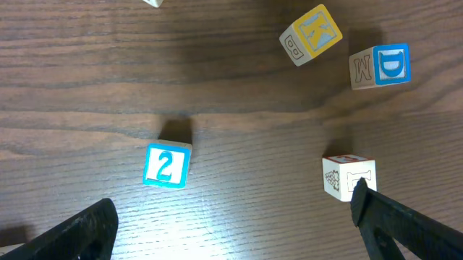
To line the gripper up with the yellow cube at (x=312, y=35), it should move 6.1 cm to the right and 6.3 cm up.
Distance from the fingertips to the white cube at (x=168, y=152): 8.2 cm.
The forward offset of the yellow cube at (x=312, y=35) from the gripper's fingertips along the gripper's axis is 11.3 cm.
